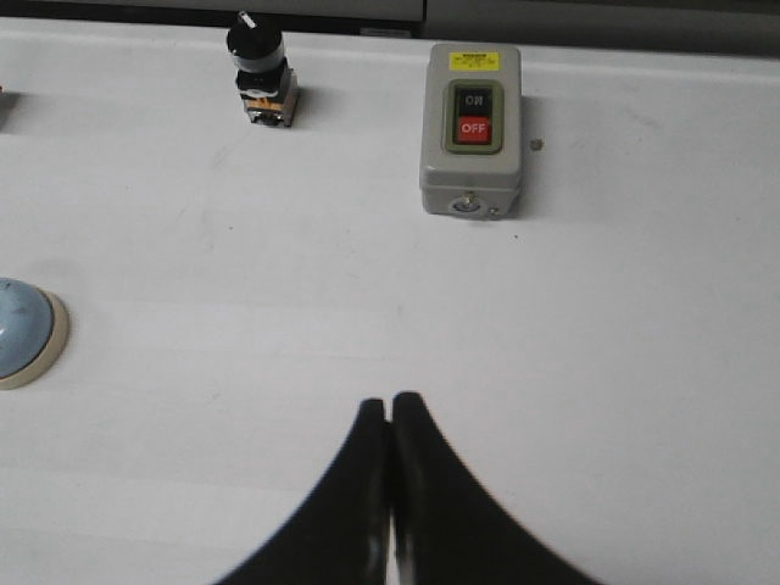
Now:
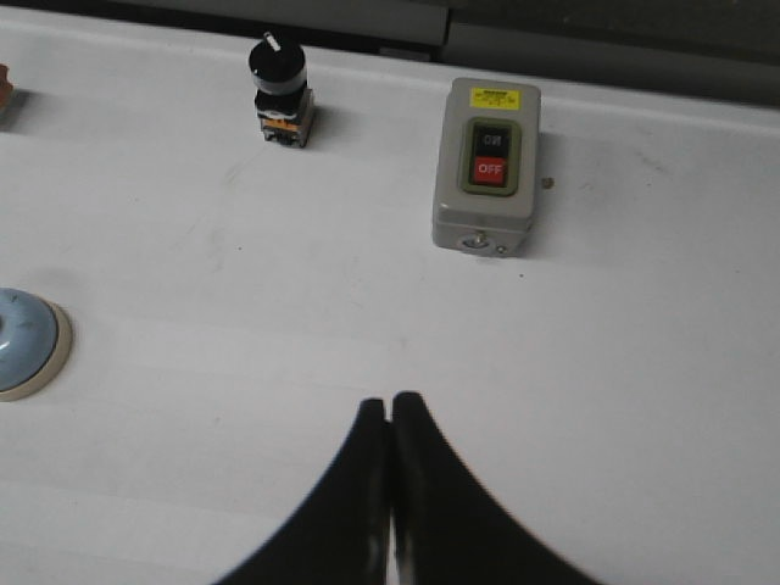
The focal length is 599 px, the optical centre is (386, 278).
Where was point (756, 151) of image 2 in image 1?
[746, 100]
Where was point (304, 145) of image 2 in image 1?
[289, 125]
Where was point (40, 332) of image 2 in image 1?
[36, 318]
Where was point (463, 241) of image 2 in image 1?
[454, 205]
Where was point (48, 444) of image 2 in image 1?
[48, 429]
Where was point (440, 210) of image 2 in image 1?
[427, 172]
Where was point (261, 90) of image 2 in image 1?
[241, 70]
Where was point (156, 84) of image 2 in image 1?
[142, 78]
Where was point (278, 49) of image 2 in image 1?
[254, 26]
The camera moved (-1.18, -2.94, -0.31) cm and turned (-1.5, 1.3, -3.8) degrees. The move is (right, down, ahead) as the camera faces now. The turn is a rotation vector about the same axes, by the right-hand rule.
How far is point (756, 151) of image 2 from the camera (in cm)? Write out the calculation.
Same point in image 1: (746, 100)
Lens distortion: small
With the camera's turn undone = (746, 100) rotated by (1.5, -1.3, 3.8) degrees = (742, 109)
Parallax in y = 109 - 151 = -42 px
Pixels from centre = 109 - 278 = -169 px
Depth = (focal length * move down - pixels from centre * move ahead) / parallax = (599 * (-2.94) - (-169) * (-0.31)) / (-42) = (-1761.06 - 52.39) / (-42) = -1813.45 / (-42) = 43.2 cm
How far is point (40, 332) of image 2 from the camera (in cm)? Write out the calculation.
Same point in image 1: (36, 318)
Lens distortion: small
With the camera's turn undone = (36, 318) rotated by (1.5, -1.3, 3.8) degrees = (16, 279)
Parallax in y = 279 - 332 = -53 px
Pixels from centre = 279 - 278 = 1 px
Depth = (focal length * move down - pixels from centre * move ahead) / parallax = (599 * (-2.94) - 1 * (-0.31)) / (-53) = (-1761.06 - (-0.31)) / (-53) = -1760.75 / (-53) = 33.2 cm
